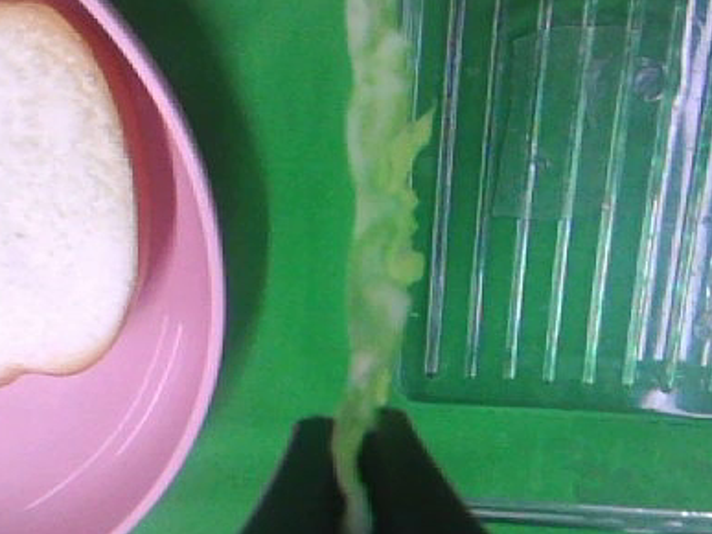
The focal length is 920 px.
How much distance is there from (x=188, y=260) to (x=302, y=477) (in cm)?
14.6

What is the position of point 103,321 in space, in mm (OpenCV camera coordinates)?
(-64, 14, 232)

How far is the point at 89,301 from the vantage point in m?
0.230

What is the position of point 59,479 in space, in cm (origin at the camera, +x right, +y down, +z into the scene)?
(-8.5, 6.1, 26.5)

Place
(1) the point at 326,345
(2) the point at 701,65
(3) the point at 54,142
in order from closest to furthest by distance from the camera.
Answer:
(3) the point at 54,142
(2) the point at 701,65
(1) the point at 326,345

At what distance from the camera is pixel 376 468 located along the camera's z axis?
0.101 metres

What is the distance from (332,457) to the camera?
0.104m

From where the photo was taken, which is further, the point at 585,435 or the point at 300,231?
the point at 585,435

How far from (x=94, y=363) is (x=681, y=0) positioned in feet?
0.576

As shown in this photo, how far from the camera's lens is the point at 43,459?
267 mm

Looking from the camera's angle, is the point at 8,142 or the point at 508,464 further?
the point at 508,464

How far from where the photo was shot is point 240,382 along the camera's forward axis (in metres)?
0.271

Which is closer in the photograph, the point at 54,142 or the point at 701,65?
the point at 54,142

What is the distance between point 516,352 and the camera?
0.262m

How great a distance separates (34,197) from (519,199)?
0.412 ft

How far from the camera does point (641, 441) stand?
0.903 feet

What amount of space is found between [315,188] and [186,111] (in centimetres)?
4.0

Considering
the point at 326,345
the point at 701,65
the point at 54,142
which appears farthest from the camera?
the point at 326,345

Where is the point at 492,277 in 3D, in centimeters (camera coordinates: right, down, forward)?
(3.8, 0.3, 25.6)

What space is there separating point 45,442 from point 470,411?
12.4 cm

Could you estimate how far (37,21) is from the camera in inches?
8.23

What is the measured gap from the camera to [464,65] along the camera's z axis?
0.238 meters

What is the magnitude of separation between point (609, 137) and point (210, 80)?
0.348 feet
